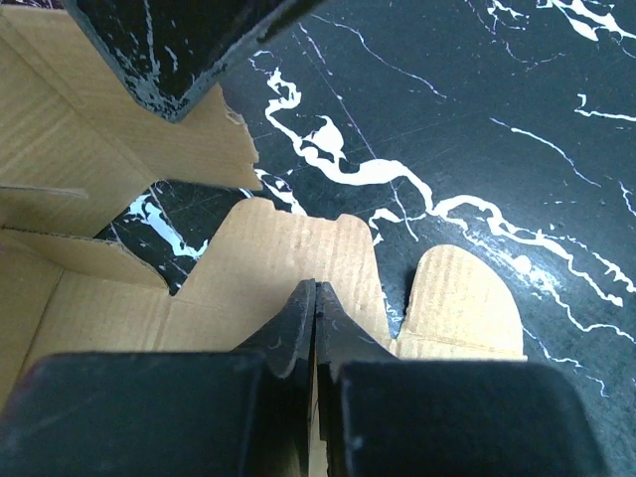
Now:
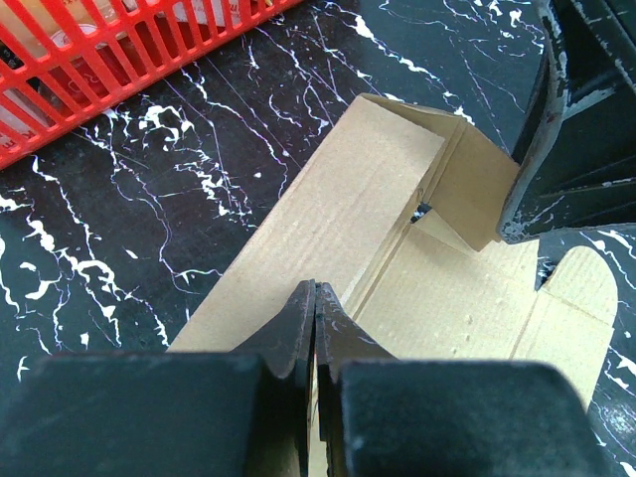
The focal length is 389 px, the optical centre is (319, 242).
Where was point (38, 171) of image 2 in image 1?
out of view
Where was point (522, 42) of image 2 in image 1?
out of view
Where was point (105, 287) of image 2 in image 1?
out of view
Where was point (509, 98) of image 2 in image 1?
[353, 39]
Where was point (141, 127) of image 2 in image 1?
out of view
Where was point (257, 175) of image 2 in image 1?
out of view
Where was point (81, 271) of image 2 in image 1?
out of view
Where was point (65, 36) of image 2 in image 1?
out of view
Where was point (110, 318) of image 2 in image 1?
out of view
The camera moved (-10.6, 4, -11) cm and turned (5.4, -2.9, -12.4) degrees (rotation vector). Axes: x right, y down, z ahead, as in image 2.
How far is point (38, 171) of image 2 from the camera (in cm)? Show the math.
Same point in image 1: out of view, so can't triangulate
Depth ≈ 28.4 cm
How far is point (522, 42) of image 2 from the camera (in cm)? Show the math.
Same point in image 1: out of view, so can't triangulate
Depth ≈ 32.8 cm
